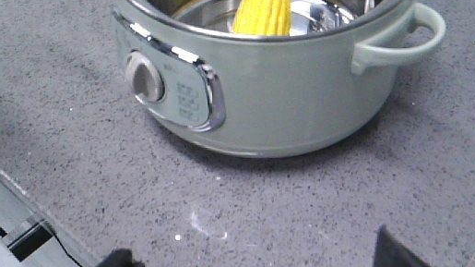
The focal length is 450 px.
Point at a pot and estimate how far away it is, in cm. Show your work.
Position in the image: (244, 95)
Endpoints: (118, 49), (433, 49)
Size in pixels = 433 − 118 = 315 px
Physical size ≈ 22.8 cm
Depth = focal length × physical size / size in pixels = 450 × 22.8 / 315 = 32.6 cm
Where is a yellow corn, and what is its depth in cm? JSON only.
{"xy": [263, 14], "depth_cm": 37.7}
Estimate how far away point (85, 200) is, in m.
0.370
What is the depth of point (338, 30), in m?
0.289
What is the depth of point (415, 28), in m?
0.336
